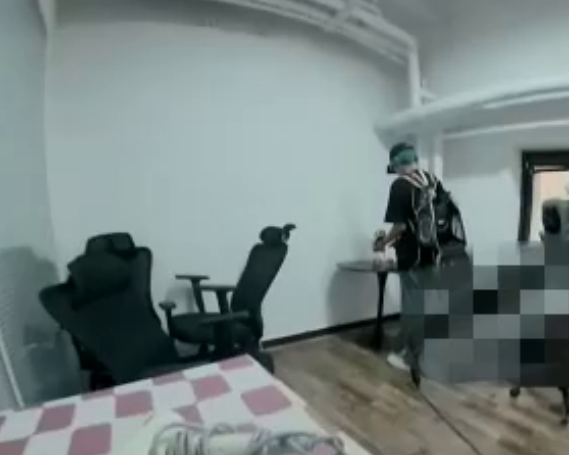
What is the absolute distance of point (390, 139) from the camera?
3.226 m

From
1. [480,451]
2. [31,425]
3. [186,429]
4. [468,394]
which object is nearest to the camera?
[186,429]

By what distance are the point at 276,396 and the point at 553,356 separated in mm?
424

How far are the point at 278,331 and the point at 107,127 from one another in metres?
2.068

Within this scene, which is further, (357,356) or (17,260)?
(357,356)

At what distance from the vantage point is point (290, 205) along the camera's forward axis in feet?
8.651

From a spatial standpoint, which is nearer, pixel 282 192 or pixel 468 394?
pixel 468 394

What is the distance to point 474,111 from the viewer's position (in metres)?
2.313

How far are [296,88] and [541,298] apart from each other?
110.38 inches

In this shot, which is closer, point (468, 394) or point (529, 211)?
point (468, 394)

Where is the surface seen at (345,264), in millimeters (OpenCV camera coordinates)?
(557, 318, 2776)

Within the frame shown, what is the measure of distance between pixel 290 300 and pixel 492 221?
200.5cm

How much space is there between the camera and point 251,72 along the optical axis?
2469 mm

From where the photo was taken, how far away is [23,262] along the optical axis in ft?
3.297

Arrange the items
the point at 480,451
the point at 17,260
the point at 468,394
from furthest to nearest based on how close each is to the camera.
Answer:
the point at 468,394
the point at 480,451
the point at 17,260

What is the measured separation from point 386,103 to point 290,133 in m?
1.232

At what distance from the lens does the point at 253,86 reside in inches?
97.64

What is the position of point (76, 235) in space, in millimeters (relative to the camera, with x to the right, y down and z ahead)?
(-1357, -23, 1824)

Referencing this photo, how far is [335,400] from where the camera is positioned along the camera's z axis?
5.497 feet

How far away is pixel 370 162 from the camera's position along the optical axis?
3.081 meters

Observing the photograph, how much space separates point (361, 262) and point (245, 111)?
1.646 meters

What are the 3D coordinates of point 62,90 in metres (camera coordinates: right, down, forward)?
(-1.398, -0.991, 1.791)

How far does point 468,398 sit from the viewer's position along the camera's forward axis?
1.584 m
